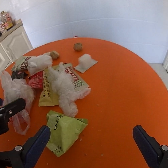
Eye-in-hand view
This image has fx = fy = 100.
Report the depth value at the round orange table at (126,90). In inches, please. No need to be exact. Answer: 7 in.
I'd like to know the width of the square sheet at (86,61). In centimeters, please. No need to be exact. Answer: 4 cm.
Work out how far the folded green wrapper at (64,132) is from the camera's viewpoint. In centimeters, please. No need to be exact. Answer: 12 cm.
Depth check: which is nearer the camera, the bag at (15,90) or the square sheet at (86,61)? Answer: The bag.
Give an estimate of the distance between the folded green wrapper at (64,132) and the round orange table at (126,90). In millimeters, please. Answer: 121 mm.
